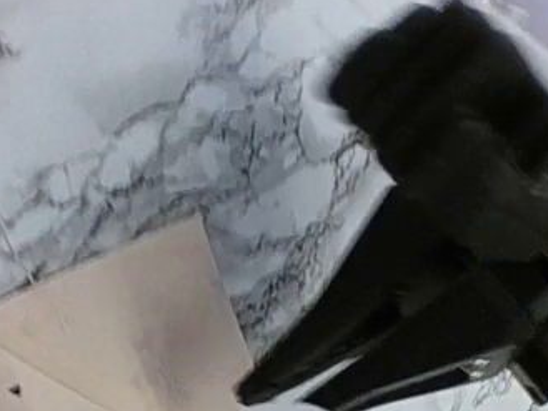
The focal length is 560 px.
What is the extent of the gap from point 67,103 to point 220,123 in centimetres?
6.9

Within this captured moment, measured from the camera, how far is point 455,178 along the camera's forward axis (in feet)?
0.21

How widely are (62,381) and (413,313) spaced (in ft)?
0.37

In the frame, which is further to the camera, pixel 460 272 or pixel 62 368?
pixel 62 368

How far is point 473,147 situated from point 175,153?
167mm

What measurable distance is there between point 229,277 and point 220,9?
0.12 meters

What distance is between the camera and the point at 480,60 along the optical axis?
0.205 ft

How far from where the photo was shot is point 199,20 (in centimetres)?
23.6

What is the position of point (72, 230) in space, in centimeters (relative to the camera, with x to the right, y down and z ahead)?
(-6.7, 0.8, 18.0)

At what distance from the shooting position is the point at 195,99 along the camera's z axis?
0.747ft

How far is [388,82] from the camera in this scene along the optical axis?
0.220ft

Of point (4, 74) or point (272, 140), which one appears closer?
point (4, 74)

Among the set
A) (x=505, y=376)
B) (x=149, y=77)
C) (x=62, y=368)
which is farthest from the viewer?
(x=505, y=376)

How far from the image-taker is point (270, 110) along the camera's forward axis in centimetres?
25.8

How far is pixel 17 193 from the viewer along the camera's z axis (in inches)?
6.64

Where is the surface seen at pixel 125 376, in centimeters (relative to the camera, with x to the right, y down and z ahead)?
(-5.2, 5.9, 18.4)

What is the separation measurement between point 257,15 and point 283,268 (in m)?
0.12

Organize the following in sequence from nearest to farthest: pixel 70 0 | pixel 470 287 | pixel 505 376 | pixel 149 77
pixel 470 287, pixel 70 0, pixel 149 77, pixel 505 376

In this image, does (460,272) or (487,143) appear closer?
(487,143)

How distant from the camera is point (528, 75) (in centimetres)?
6.5

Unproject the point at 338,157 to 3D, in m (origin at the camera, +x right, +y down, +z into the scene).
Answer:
(0.033, -0.025, 0.288)

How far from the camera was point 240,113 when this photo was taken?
24.5 centimetres

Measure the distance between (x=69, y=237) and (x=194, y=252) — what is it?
0.169 ft
